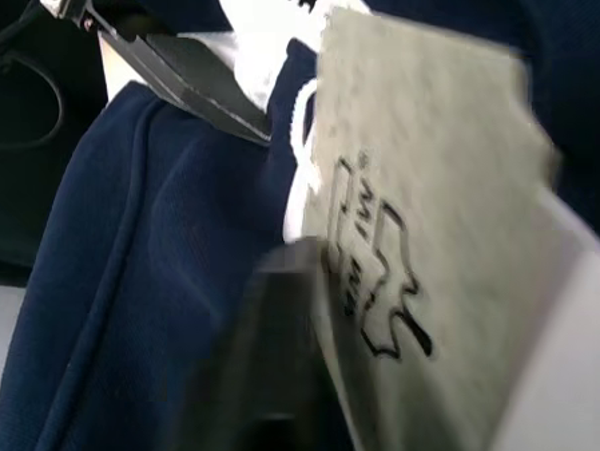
Input: I'm wondering how far pixel (330,188) is from the tag at (430,222). I need it in inches. Number only.
Output: 1.2
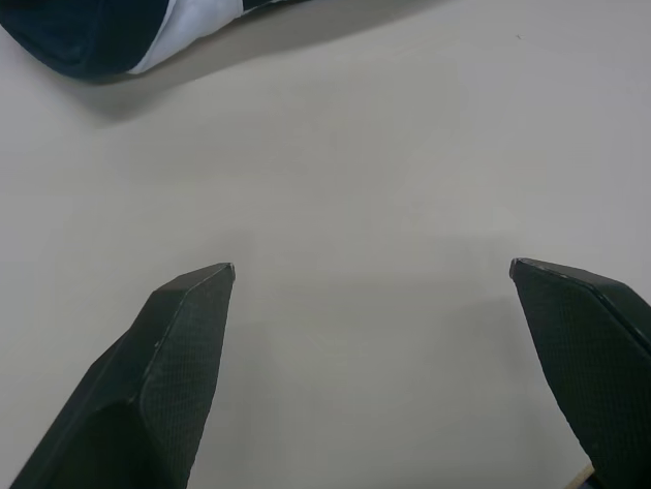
Input: I'm wondering how far pixel (640,439) is from pixel (293,66). I need it in inches. Number only.
Output: 6.4
